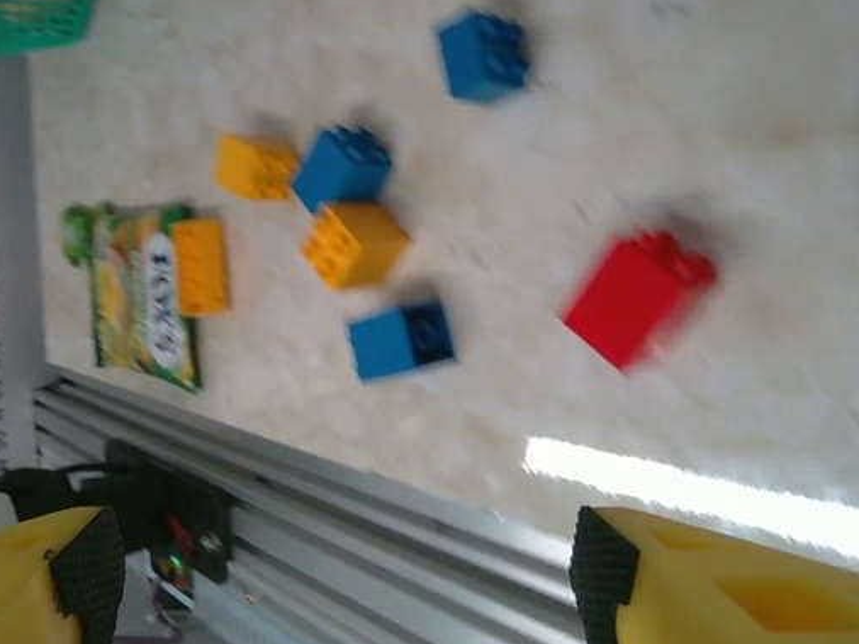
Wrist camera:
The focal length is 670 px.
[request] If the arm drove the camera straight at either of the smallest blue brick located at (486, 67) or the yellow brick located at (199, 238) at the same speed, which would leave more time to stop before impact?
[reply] the yellow brick
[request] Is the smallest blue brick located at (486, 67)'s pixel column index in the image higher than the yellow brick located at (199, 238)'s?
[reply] yes
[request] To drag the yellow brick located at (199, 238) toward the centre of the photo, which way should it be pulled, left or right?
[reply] right
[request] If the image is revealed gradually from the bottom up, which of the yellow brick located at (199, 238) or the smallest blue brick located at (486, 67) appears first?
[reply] the yellow brick
